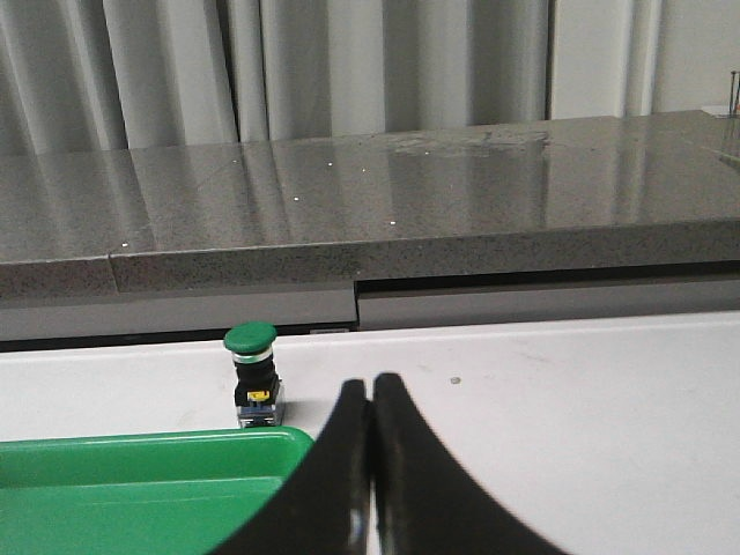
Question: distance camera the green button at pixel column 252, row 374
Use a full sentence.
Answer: The z-distance from the camera to the green button at pixel column 252, row 374 is 16.3 in.

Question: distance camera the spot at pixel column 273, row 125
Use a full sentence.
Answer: The z-distance from the camera to the spot at pixel column 273, row 125 is 43.4 in.

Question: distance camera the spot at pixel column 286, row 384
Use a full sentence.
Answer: The z-distance from the camera to the spot at pixel column 286, row 384 is 19.3 in.

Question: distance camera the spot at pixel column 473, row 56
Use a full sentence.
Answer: The z-distance from the camera to the spot at pixel column 473, row 56 is 41.4 in.

